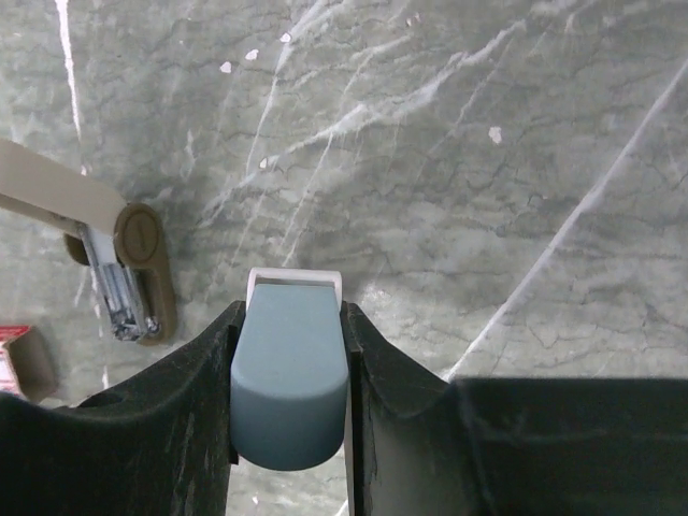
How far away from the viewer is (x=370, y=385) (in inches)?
3.28

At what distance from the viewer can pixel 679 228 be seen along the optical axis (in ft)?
0.465

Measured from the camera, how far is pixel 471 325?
169 millimetres

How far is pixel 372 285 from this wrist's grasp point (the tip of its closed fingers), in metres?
0.036

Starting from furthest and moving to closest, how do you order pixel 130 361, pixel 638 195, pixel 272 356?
pixel 130 361 > pixel 638 195 > pixel 272 356

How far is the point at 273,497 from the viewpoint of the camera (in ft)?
0.733

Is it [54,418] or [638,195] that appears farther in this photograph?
[638,195]

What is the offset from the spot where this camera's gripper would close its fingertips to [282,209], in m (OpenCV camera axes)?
(-0.008, -0.036, 0.024)

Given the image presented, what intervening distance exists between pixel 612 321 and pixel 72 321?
0.757 ft

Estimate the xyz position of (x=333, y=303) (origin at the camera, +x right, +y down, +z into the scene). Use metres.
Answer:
(-0.003, 0.011, 0.116)

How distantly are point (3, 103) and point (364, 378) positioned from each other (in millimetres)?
202

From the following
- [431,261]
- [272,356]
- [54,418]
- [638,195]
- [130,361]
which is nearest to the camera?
[54,418]

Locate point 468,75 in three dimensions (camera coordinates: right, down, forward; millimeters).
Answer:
(37, -55, 143)

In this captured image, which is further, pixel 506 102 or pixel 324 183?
pixel 324 183

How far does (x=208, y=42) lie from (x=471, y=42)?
88 mm

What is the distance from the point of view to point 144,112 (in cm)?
17.5

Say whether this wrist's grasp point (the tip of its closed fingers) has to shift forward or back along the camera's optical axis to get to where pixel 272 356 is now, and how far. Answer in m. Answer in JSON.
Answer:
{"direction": "back", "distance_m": 0.057}

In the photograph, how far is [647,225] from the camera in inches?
5.66

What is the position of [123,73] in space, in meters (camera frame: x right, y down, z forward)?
(-0.084, -0.070, 0.171)

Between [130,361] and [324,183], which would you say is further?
[130,361]

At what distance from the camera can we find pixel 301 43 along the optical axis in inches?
5.96

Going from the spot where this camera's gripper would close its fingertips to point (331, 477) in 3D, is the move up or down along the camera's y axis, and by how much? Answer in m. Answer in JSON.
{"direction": "down", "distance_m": 0.081}

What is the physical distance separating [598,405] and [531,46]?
129 mm

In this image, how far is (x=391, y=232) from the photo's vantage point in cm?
16.5

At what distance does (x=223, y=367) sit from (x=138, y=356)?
0.130 meters

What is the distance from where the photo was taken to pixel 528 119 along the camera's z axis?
0.142m
